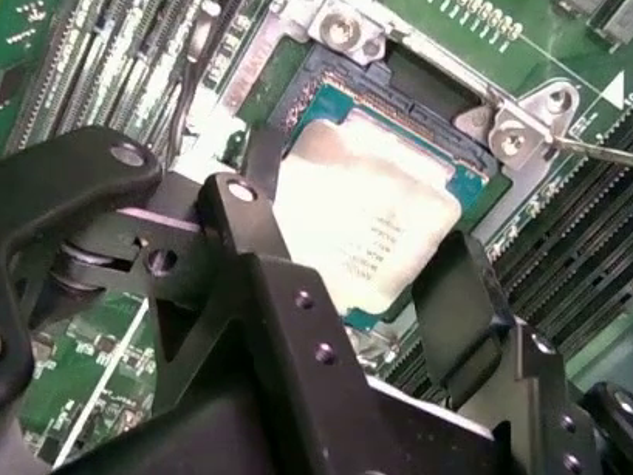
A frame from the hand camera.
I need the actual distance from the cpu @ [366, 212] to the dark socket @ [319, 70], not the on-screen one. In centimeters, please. roughly 3.5 centimeters
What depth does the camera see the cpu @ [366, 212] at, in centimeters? I'd say 14.8 centimeters.
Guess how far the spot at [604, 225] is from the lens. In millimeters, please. I'd estimate 155 millimeters.
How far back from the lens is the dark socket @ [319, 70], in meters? It's roughly 0.138 meters from the lens.
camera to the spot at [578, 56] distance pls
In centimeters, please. 13.7 centimeters or so.
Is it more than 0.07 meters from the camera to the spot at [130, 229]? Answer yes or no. yes
